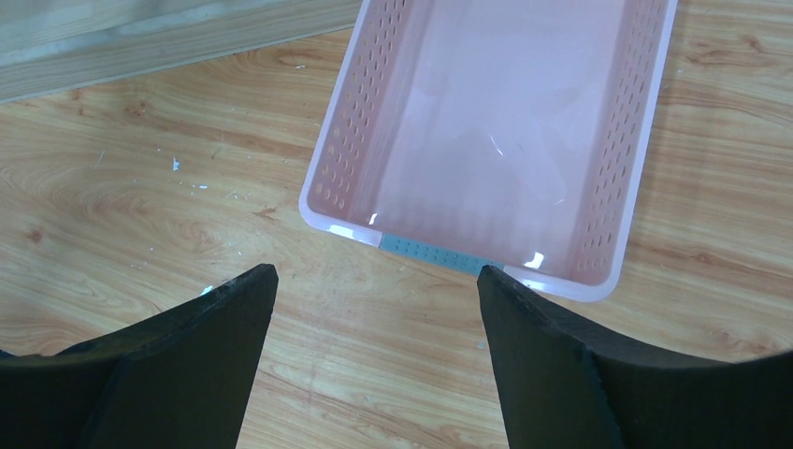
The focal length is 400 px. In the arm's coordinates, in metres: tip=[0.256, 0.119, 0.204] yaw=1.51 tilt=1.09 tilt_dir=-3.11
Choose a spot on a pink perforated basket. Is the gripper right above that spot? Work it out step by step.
Pink perforated basket: at (347, 151)
Spot straight below the gripper: (428, 294)
Offset right in the image ≈ -0.058 m
Offset up in the image ≈ 0.111 m
Image right, in the arm's axes = (cos(yaw), sin(yaw)) = (cos(1.51), sin(1.51)) = (0.061, 0.998)
Image up, in the arm's axes = (-sin(yaw), cos(yaw)) = (-0.998, 0.061)
Move = offset right * image right + offset up * image up = -0.058 * (0.061, 0.998) + 0.111 * (-0.998, 0.061) = (-0.114, -0.051) m
Goal = tip + move = (0.256, 0.119) + (-0.114, -0.051) = (0.142, 0.068) m
Distance to move = sqrt((-0.114)^2 + (-0.051)^2) = 0.125 m
Lined up (within 0.02 m)? 0.125 >= 0.02, so no
